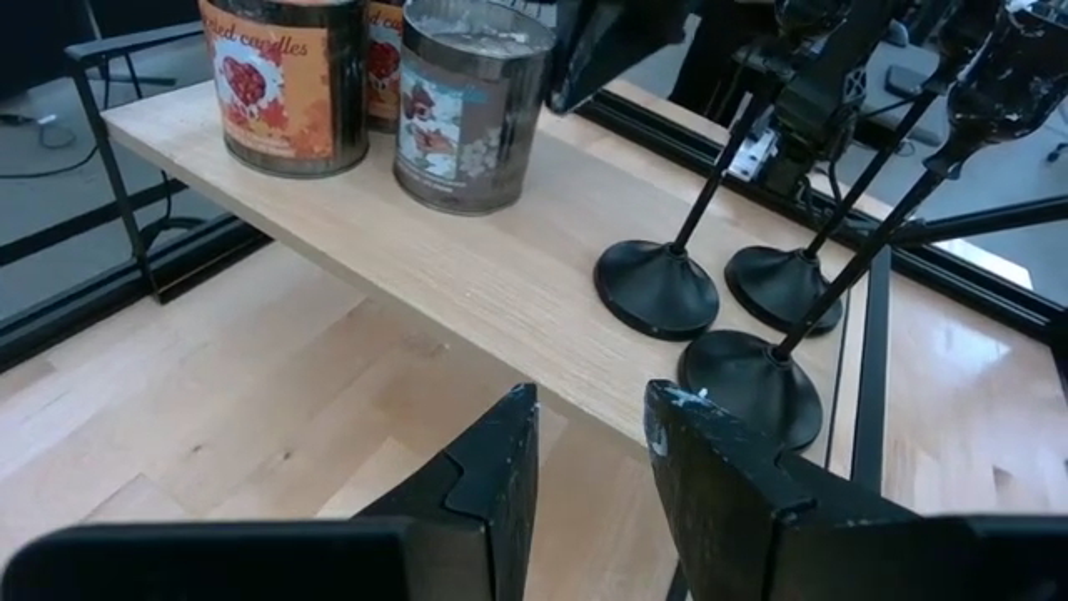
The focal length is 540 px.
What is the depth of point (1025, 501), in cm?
44.5
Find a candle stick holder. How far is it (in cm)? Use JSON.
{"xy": [746, 373], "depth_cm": 23.8}
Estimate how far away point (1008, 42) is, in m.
0.135
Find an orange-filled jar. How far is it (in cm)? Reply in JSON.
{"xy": [287, 44], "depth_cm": 23.5}
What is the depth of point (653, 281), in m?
0.269
